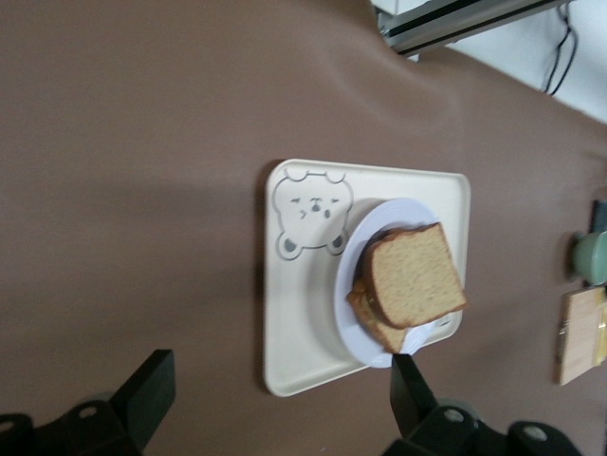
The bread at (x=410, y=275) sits 0.30m from the gripper's fingertips.
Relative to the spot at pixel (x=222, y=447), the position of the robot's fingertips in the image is higher.
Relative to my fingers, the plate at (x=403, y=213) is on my right.
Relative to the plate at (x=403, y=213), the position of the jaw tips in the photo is lower.
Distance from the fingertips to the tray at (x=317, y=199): 0.28m.
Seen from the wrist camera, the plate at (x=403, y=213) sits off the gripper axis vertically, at 0.06m up.
